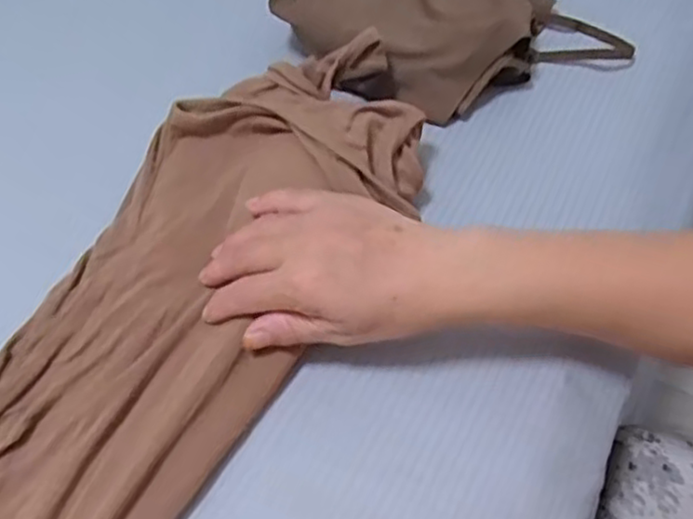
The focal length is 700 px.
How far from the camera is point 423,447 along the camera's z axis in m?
0.395

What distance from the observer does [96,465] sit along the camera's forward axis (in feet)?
1.214

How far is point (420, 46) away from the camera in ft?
1.700

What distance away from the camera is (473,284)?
362mm

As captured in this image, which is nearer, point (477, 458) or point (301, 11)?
point (477, 458)

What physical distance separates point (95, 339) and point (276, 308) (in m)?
0.115

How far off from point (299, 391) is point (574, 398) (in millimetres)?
165

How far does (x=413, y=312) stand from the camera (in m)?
0.369

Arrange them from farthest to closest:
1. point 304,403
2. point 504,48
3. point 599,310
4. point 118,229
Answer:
point 504,48
point 118,229
point 304,403
point 599,310

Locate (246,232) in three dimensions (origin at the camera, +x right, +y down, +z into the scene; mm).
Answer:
(-59, -15, 426)

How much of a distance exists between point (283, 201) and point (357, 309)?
0.090m

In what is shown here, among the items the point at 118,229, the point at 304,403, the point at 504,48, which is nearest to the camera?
the point at 304,403

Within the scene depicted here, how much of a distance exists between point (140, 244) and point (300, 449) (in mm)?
161

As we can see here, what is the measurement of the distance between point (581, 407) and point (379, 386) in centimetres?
12.4

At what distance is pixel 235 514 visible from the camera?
0.366 m

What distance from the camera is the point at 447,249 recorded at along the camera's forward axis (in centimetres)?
36.8

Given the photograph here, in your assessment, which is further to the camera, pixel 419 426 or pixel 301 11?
pixel 301 11

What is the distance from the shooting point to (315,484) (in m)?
0.382

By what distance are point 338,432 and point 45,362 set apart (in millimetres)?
172

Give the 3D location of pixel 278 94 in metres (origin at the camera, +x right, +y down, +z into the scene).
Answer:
(-0.044, -0.107, 0.471)

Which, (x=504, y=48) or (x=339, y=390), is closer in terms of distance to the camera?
(x=339, y=390)

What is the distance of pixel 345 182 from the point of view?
42.6cm

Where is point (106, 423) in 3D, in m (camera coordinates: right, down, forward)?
(-0.130, 0.090, 0.388)
